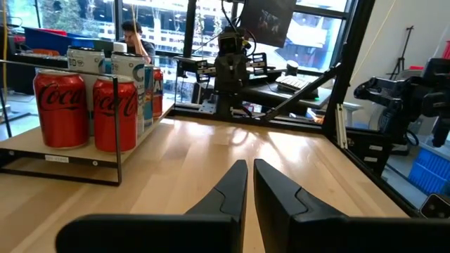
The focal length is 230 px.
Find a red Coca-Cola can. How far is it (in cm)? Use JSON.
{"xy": [60, 91], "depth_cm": 32.9}
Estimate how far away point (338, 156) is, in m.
0.622
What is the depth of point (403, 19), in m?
3.199
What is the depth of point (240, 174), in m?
0.086
